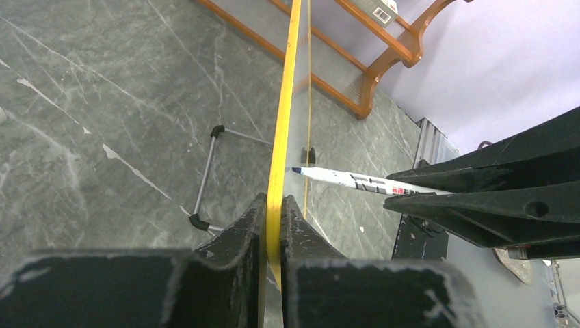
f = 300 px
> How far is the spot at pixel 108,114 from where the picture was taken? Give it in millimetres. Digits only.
360
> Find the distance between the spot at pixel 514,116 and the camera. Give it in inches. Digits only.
29
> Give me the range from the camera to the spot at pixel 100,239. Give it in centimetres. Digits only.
30
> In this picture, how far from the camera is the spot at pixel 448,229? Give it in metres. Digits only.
0.20
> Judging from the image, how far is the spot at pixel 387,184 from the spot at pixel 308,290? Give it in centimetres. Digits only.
17
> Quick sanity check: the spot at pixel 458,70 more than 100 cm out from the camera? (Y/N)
N.
